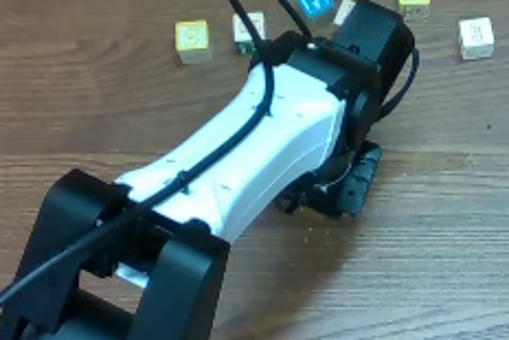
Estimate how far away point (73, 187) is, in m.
0.489
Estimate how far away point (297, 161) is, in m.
0.610
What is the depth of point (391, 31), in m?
0.734
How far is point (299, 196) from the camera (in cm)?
82.2
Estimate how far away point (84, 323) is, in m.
0.502
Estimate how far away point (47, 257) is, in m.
0.488
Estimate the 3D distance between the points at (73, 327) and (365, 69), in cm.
25.8
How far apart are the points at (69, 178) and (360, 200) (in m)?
0.360
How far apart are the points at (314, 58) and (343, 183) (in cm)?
19.5
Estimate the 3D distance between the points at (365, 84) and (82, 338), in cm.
25.6
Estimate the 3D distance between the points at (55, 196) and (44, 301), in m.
0.052
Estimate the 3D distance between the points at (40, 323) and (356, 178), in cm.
37.6
